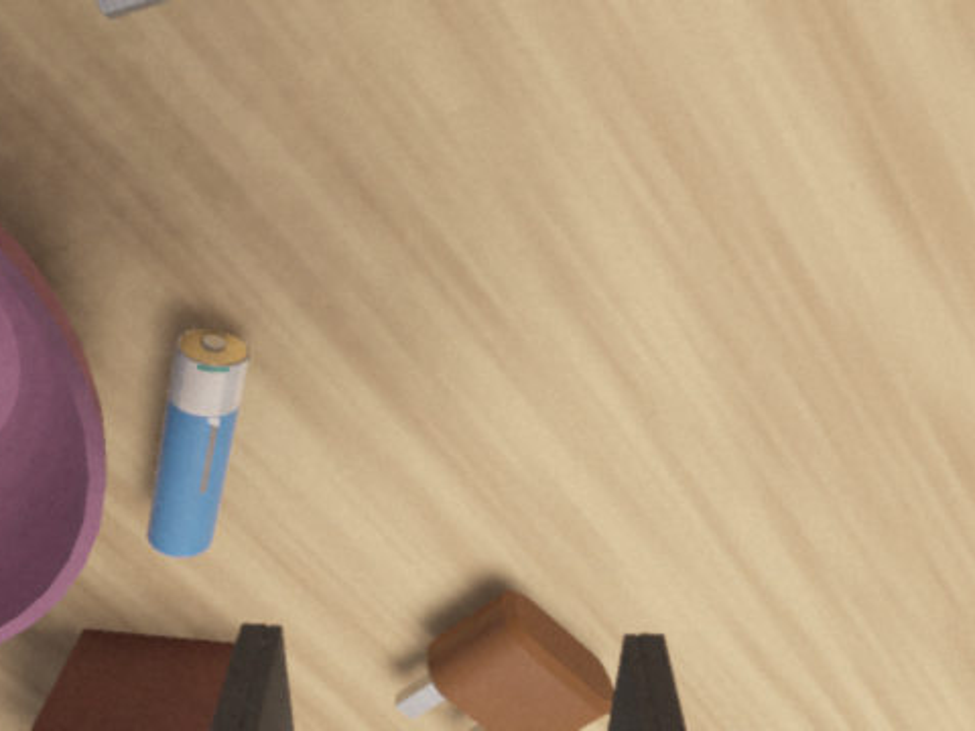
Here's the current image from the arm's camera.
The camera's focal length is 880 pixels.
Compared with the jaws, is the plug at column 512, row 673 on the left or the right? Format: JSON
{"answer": "right"}

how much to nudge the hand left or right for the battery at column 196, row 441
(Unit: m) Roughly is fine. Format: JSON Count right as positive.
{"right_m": -0.05}

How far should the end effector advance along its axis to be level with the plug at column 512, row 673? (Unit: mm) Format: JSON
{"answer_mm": 53}

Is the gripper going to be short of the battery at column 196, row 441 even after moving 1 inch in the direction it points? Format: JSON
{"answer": true}

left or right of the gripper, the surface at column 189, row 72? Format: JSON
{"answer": "left"}

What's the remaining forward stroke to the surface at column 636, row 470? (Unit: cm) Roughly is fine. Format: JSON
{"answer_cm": 7}

